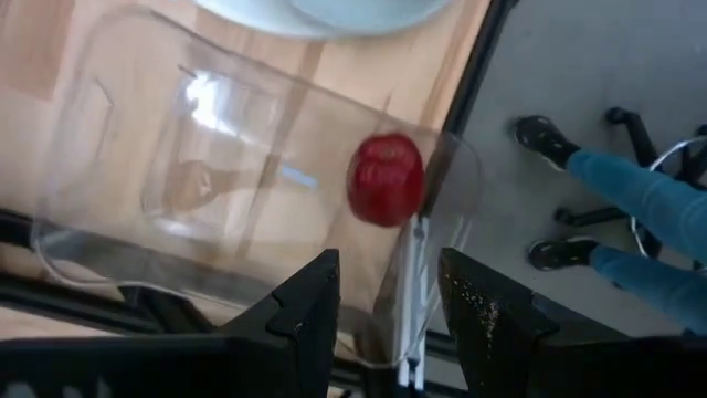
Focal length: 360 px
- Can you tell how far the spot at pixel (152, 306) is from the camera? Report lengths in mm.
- 321 millimetres
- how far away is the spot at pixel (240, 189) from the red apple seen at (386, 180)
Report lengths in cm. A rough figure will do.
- 14 centimetres
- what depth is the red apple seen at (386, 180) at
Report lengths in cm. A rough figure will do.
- 27 centimetres
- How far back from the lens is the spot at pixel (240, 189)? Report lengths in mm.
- 324 millimetres
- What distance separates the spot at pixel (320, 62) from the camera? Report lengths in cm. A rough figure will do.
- 32 centimetres
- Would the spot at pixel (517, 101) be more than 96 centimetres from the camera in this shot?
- yep
